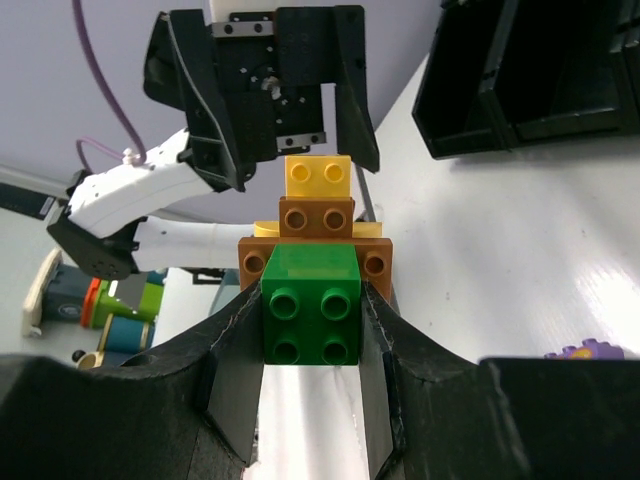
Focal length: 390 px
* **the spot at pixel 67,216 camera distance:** 44.7 cm
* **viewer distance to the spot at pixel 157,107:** 68.8 cm
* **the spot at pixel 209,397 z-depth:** 6.9 cm
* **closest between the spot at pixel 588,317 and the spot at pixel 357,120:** The spot at pixel 357,120
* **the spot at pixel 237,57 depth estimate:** 27.5 cm
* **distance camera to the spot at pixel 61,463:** 3.7 cm
